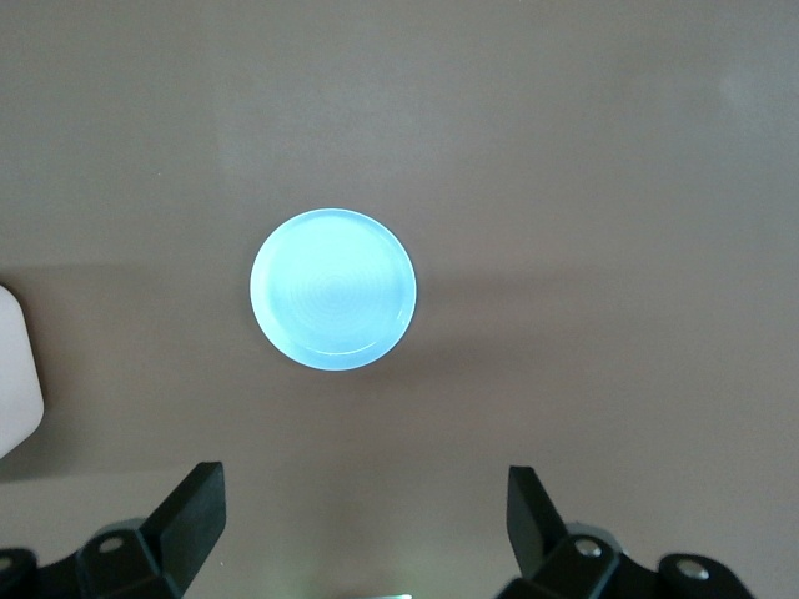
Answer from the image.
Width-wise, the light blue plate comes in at eighteen centimetres.
